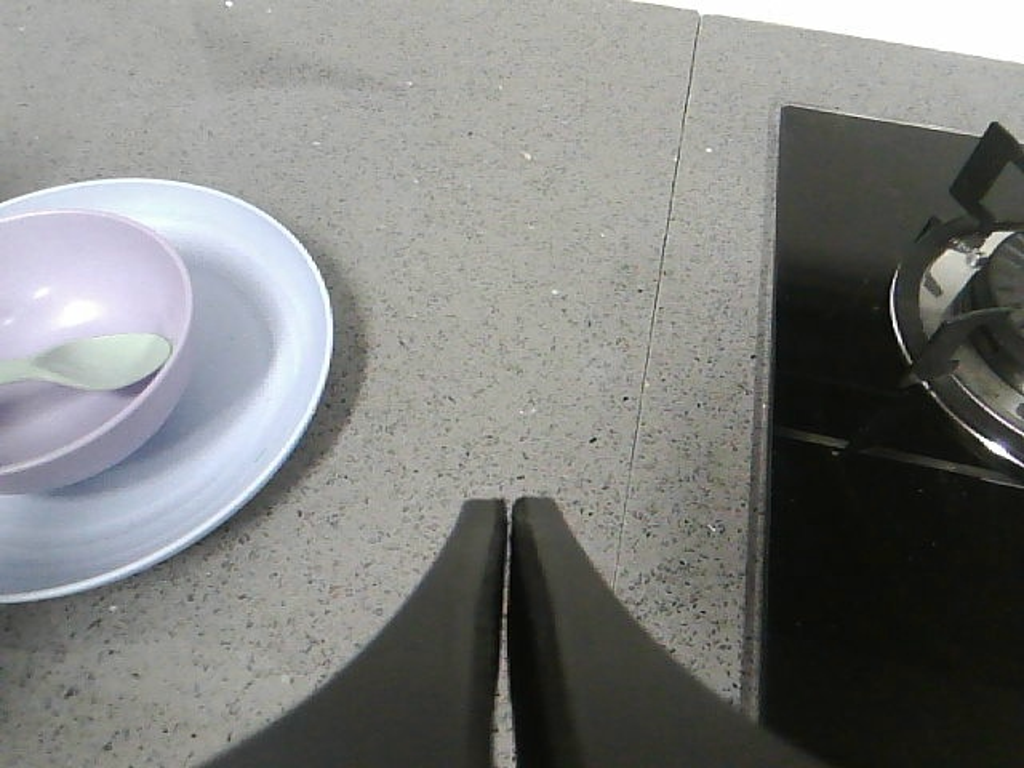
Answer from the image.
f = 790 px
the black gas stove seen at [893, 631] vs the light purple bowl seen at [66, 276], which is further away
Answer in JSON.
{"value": "light purple bowl"}
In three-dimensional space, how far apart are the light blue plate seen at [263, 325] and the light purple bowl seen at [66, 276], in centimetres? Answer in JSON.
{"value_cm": 9.1}
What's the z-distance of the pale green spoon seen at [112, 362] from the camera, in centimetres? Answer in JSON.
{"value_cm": 35.9}
